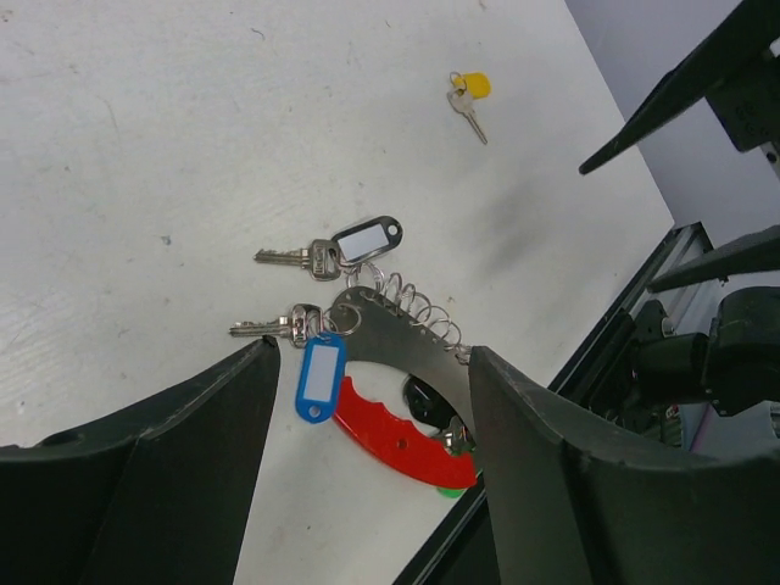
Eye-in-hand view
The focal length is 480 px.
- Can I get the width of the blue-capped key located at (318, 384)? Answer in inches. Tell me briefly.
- 0.9 inches, roughly.
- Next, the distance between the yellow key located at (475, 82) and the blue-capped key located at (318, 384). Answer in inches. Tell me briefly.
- Best guess: 12.2 inches.
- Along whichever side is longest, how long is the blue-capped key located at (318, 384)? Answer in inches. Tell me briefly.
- Approximately 1.9 inches.
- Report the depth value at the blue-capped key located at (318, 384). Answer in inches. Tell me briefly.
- 10.2 inches or so.
